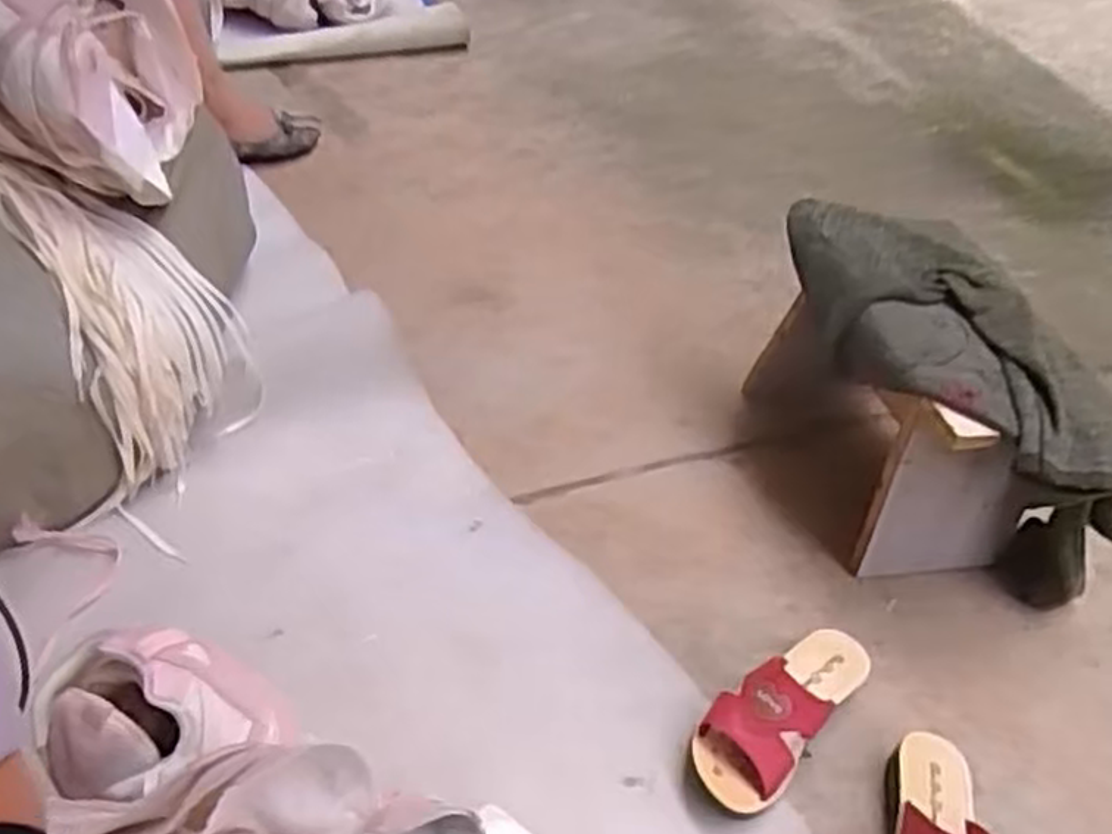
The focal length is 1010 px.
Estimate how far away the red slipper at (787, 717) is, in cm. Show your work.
Edge pixels: (839, 629), (714, 801)
True size parallel to the image plane ~ 19.1 cm
Size in the image = sqrt((839 - 714)**2 + (801 - 629)**2) = 213 px
Distance from the camera = focal length * true size / size in the image = 1010 * 19.1 / 213 = 90.6 cm
